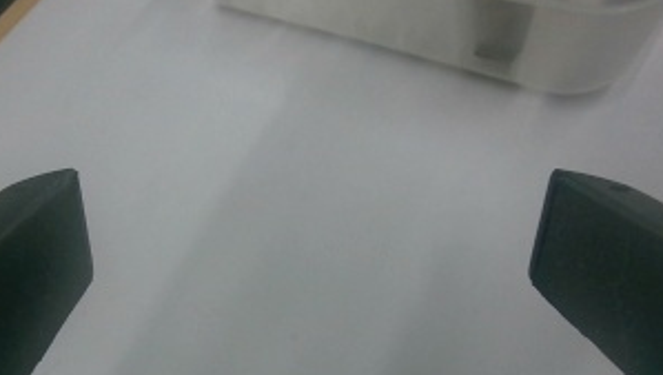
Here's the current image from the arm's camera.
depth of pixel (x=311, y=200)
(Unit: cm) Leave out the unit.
20.6
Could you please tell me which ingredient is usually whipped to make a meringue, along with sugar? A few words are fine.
Egg whites
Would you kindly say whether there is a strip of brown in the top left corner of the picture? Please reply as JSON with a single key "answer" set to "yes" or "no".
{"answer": "yes"}
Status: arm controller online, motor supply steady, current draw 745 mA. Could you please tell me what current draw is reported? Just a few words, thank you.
745 mA
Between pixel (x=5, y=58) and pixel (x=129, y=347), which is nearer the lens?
pixel (x=129, y=347)
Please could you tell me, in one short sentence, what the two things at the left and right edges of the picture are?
They are the dark fingers of the gripper.
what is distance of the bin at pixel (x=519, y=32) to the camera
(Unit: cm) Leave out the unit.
18.3
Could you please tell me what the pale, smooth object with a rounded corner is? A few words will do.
A white plastic container
